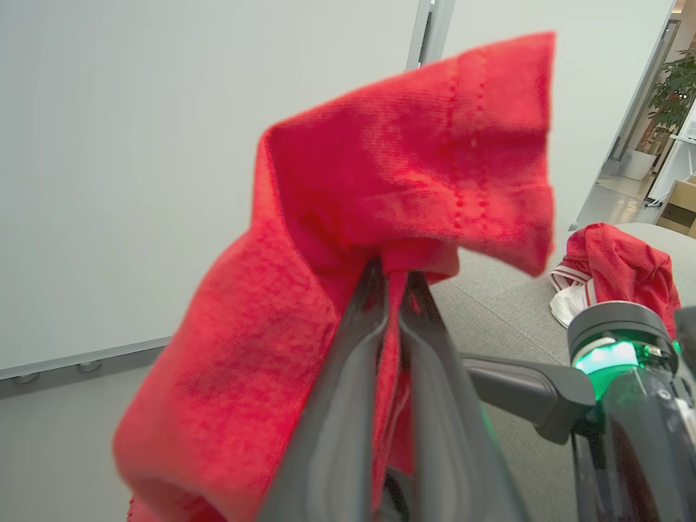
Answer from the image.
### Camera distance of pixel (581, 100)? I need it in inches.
39.9 inches

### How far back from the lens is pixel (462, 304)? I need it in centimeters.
53.3 centimeters

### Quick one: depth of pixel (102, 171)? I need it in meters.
0.523 meters

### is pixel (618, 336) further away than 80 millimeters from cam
Yes

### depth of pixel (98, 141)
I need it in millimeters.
502 millimeters

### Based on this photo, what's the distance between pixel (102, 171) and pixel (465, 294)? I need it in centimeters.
55.8 centimeters

